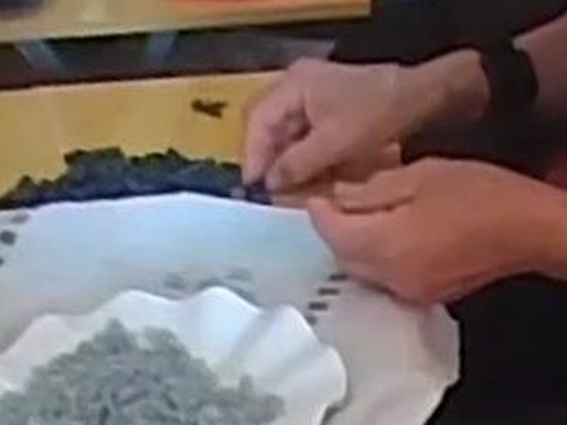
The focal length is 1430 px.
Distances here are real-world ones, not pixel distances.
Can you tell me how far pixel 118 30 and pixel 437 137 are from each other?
1.771ft

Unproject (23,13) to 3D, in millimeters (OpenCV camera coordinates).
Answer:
(-250, -191, 1379)

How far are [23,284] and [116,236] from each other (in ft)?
0.224

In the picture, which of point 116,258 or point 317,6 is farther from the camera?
point 317,6

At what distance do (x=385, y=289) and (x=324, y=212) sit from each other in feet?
0.202

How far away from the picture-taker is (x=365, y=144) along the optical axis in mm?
931

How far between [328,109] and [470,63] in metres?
0.096

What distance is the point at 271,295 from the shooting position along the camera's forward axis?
80.7cm

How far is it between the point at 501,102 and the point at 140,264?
10.23 inches

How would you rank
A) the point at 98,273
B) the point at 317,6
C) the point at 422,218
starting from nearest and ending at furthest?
1. the point at 422,218
2. the point at 98,273
3. the point at 317,6

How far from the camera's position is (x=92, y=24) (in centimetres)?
139.6

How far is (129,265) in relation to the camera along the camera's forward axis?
0.851 metres

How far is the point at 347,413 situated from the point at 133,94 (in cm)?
54.8

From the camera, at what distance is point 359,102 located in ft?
3.007

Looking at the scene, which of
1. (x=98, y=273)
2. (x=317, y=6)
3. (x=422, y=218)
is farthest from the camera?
(x=317, y=6)

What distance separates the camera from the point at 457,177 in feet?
2.472

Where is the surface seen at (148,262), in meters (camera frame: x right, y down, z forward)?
(-0.081, 0.030, 0.860)

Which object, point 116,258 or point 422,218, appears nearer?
point 422,218

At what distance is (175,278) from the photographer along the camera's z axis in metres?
0.826

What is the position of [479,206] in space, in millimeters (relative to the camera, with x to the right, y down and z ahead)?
(102, -3, 740)

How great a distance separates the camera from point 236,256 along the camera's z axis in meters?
0.863

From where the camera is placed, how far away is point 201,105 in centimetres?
109.3
